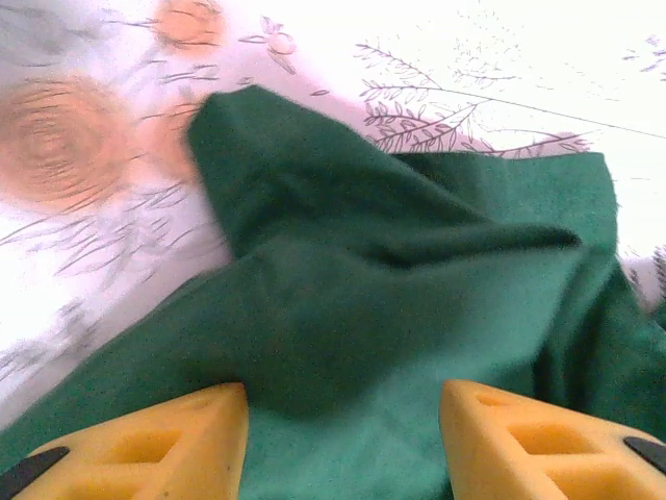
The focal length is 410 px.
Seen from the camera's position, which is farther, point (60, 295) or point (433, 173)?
point (433, 173)

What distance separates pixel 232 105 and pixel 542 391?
13.5cm

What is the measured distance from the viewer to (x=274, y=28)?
0.137 m

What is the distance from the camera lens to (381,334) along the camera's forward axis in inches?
4.20

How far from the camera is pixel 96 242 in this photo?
119mm

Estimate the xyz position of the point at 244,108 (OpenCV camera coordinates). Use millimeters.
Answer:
(-30, -45, 130)

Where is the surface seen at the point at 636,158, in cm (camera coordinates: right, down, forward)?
(13.4, -4.1, 18.0)

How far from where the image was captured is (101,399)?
0.097 m

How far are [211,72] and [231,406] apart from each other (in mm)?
103

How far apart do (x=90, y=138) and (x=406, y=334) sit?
0.108 meters

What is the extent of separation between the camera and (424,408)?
11.1 centimetres

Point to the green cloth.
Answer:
(395, 271)

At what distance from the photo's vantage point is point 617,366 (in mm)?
130

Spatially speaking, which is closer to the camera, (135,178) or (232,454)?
(232,454)

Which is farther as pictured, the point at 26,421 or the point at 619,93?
the point at 619,93

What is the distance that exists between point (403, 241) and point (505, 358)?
0.045 metres

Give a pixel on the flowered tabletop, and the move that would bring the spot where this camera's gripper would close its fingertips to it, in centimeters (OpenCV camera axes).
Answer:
[468,63], offset (5.0, -10.8, 6.4)

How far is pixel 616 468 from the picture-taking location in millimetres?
57

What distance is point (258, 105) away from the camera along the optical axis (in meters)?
0.131
